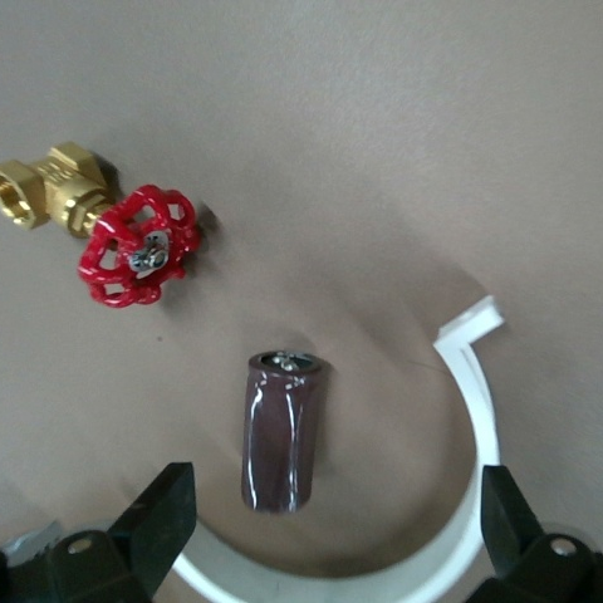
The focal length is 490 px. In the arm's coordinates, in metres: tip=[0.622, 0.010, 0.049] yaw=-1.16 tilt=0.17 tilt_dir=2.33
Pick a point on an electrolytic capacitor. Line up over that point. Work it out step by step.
Electrolytic capacitor: at (284, 430)
Spot straight below the gripper: (362, 432)
Error right in the image ≈ -0.027 m
Error up in the image ≈ 0.010 m
Image right, in the arm's axes = (cos(yaw), sin(yaw)) = (cos(-1.16), sin(-1.16)) = (0.399, -0.917)
Image up, in the arm's axes = (-sin(yaw), cos(yaw)) = (0.917, 0.399)
Move = error right · image right + error up · image up = -0.027 · (0.399, -0.917) + 0.010 · (0.917, 0.399) = (-0.002, 0.029) m
New position = tip + move = (0.622, 0.010) + (-0.002, 0.029) = (0.620, 0.039) m
Length of the move = √((-0.002)² + 0.029²) = 0.029 m
Lined up before the move (within 0.02 m)? 0.029 ≥ 0.02, so no
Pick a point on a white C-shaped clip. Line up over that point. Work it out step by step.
White C-shaped clip: at (485, 435)
Spot straight below the gripper: (362, 432)
Error right in the image ≈ 0.051 m
Error up in the image ≈ 0.012 m
Image right, in the arm's axes = (cos(yaw), sin(yaw)) = (cos(-1.16), sin(-1.16)) = (0.399, -0.917)
Image up, in the arm's axes = (-sin(yaw), cos(yaw)) = (0.917, 0.399)
Move = error right · image right + error up · image up = 0.051 · (0.399, -0.917) + 0.012 · (0.917, 0.399) = (0.031, -0.042) m
New position = tip + move = (0.622, 0.010) + (0.031, -0.042) = (0.653, -0.032) m
Length of the move = √(0.031² + (-0.042)²) = 0.052 m
Lined up before the move (within 0.02 m)? 0.052 ≥ 0.02, so no
